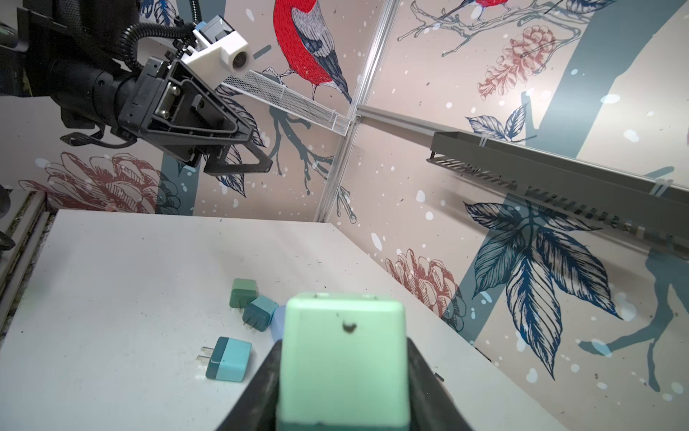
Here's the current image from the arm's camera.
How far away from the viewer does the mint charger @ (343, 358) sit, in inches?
2.9

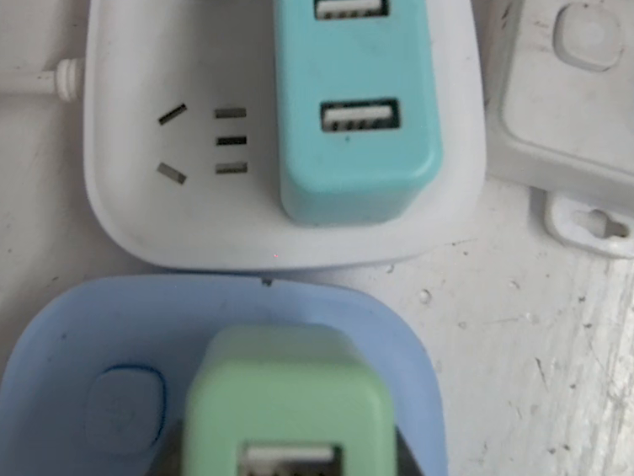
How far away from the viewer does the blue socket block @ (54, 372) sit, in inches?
4.8

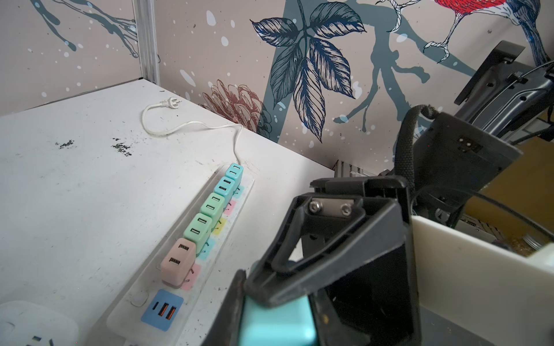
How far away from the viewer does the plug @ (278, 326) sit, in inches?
2.5

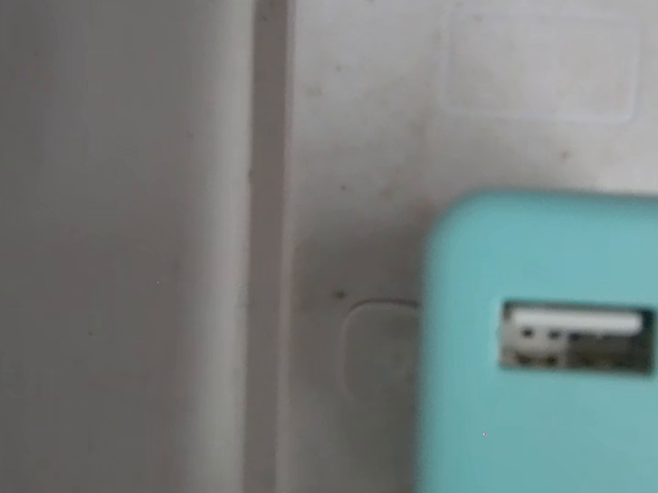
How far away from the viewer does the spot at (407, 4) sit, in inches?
3.7

